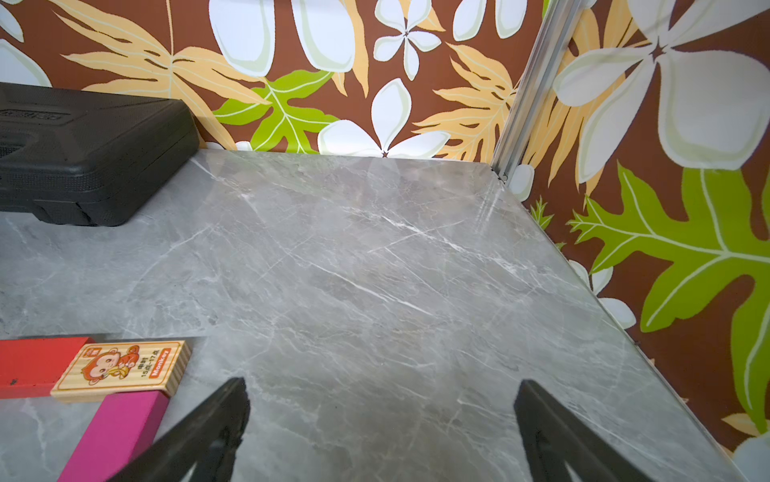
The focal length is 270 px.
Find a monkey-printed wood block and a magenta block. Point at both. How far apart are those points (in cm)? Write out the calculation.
Monkey-printed wood block: pixel (108, 368), depth ≈ 16.7 cm
Magenta block: pixel (118, 436), depth ≈ 14.5 cm
Gap in the image plane ≈ 3.7 cm
Depth gap = 16.7 - 14.5 = 2.2 cm
Total distance = √(gap in the image plane² + depth gap²) = √(3.7² + 2.2²) = 4.3 cm
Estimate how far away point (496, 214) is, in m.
0.364
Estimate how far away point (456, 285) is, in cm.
26.6
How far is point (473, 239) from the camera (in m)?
0.321
